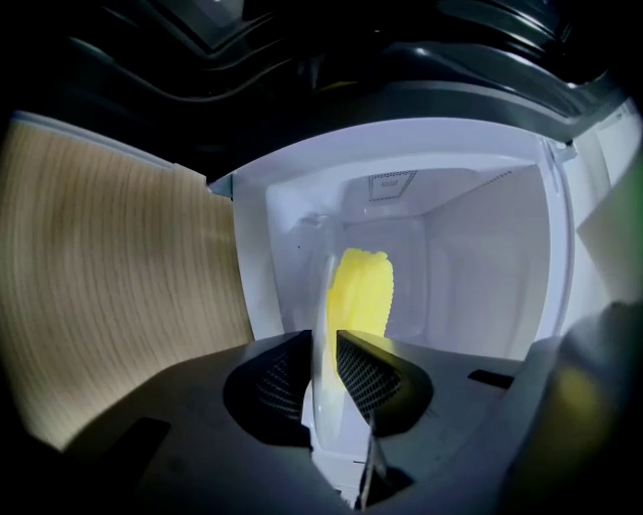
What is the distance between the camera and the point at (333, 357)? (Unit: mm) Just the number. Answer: 96
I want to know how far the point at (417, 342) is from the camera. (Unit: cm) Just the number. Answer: 28.2
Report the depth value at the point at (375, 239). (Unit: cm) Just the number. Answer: 28.6
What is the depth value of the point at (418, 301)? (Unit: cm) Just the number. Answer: 28.1
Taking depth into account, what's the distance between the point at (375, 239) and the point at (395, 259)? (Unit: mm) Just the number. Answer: 56
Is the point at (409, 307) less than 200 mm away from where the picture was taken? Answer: no
